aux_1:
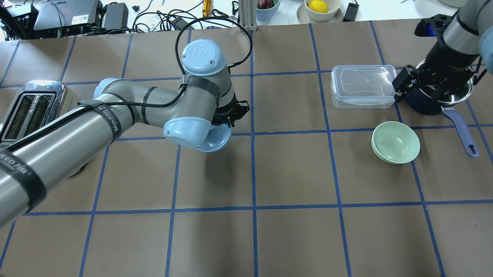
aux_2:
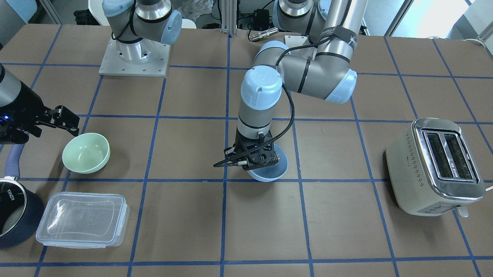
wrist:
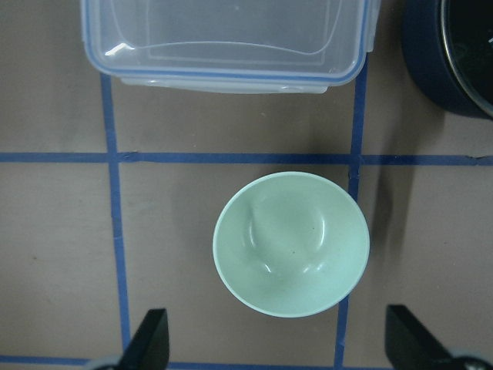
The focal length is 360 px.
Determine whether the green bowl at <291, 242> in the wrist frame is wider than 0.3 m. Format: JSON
{"estimate": false}
